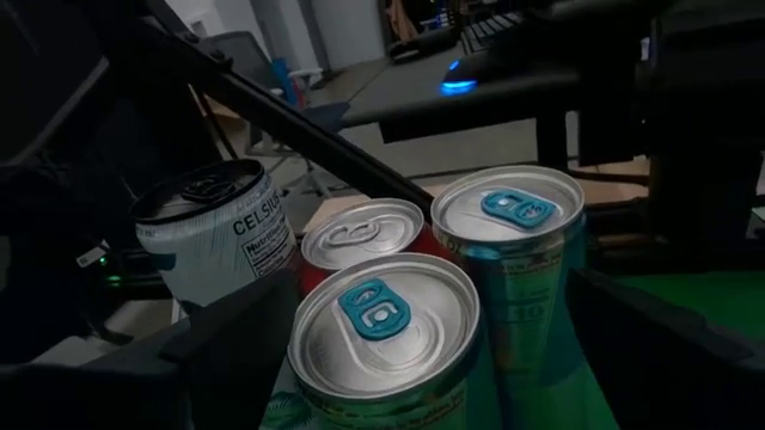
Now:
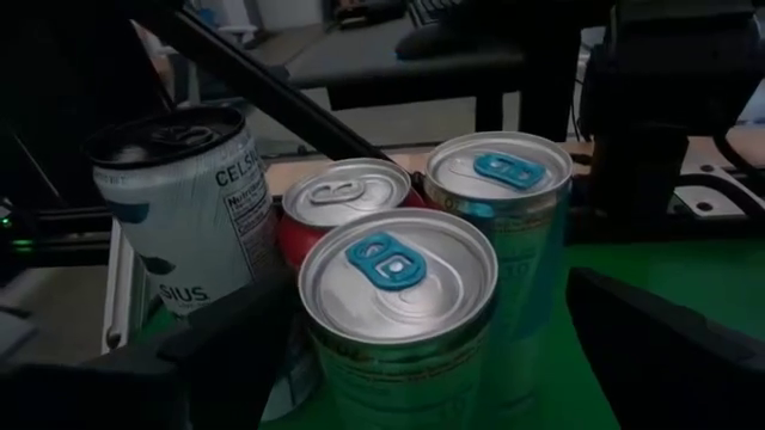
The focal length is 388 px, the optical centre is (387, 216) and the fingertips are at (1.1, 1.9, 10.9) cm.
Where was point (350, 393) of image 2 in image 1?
out of view
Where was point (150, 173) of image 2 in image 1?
[176, 227]
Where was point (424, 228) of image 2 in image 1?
[419, 273]
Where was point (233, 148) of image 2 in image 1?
[250, 199]
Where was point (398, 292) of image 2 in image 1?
[380, 342]
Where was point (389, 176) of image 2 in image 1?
[406, 215]
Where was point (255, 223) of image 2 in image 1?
[275, 267]
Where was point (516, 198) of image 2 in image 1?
[520, 239]
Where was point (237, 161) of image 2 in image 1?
[254, 211]
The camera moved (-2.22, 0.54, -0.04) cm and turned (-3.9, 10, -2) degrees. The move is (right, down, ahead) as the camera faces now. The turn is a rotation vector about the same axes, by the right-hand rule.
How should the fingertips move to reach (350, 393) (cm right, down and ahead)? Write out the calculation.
In image 1: out of view, so can't triangulate
Depth ≈ 9.7 cm
Right of the camera = (x - centre x) · depth / focal length = (350 - 387) · 9.7 / 388 = -0.9 cm
Down from the camera = (y - centre y) · depth / focal length = (393 - 216) · 9.7 / 388 = 4.4 cm
From the fingertips = (right, down, depth) - fingertips = (-0.9, 4.4, 9.7) - (1.1, 1.9, 10.9) = (-2.0, 2.5, -1.2) cm
If I closed now, would that point be between the fingertips? no
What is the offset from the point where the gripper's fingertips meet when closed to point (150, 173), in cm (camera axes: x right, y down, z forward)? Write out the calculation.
In image 1: (176, 227)
Lens distortion: small
With the camera's turn undone = (176, 227) rotated by (3.9, -10, 2) degrees = (78, 191)
Parallax in x = 78 - 150 = -72 px
Pixels from centre = 78 - 387 = -309 px
Depth = (focal length · move right - pixels from centre · move ahead) / parallax = (388 · (-2.22) - (-309) · (-0.04)) / (-72) = (-861.36 - 12.36) / (-72) = -873.72 / (-72) = 12.1 cm
Right of the camera = (x - centre x) · depth / focal length = (150 - 387) · 12.1 / 388 = -7.4 cm
Down from the camera = (y - centre y) · depth / focal length = (173 - 216) · 12.1 / 388 = -1.3 cm
From the fingertips = (right, down, depth) - fingertips = (-7.4, -1.3, 12.1) - (1.1, 1.9, 10.9) = (-8.5, -3.2, 1.2) cm
If I closed now, would that point be between the fingertips? no
